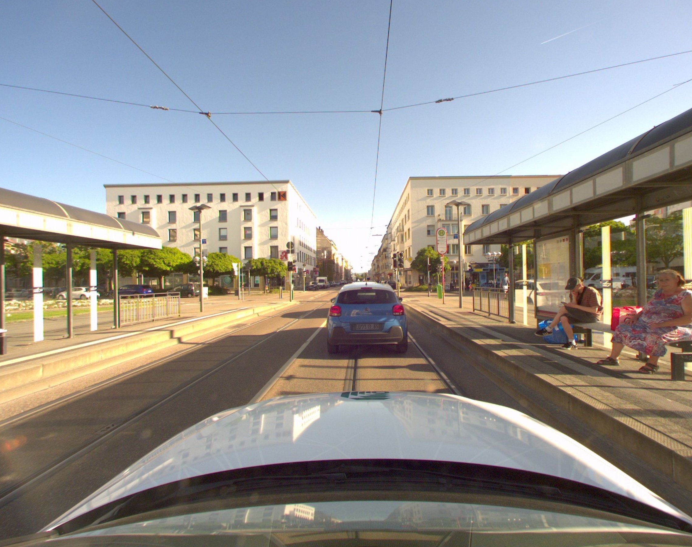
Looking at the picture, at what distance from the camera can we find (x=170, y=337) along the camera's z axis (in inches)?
311

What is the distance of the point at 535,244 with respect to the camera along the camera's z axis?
6875 mm

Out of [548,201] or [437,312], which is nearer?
[548,201]

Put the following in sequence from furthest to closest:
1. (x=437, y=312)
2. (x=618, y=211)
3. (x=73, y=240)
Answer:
(x=437, y=312)
(x=73, y=240)
(x=618, y=211)

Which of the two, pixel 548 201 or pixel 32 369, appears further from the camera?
pixel 32 369

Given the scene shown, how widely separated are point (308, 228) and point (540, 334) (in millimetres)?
63780

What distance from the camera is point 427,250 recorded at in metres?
40.0

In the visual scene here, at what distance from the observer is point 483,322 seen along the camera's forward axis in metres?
7.87

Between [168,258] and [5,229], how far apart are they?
35695 mm

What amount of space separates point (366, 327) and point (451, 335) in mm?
2426

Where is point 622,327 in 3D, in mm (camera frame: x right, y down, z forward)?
(3764, 728, 3819)

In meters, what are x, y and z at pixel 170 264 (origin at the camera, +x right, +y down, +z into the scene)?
(-21.69, -1.08, 38.18)

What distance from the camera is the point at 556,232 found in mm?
6211

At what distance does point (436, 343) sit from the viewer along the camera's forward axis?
22.6ft

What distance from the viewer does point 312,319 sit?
12.0 metres

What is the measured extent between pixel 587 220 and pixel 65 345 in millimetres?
10684

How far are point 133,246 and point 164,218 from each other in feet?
159

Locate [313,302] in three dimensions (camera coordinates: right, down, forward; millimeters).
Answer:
(-2325, 2105, 21588)

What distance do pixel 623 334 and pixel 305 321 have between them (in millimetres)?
9511

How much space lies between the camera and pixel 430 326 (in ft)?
28.3

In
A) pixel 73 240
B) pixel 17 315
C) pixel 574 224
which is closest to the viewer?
pixel 574 224

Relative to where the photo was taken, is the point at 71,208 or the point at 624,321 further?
the point at 71,208

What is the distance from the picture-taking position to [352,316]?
5931 millimetres
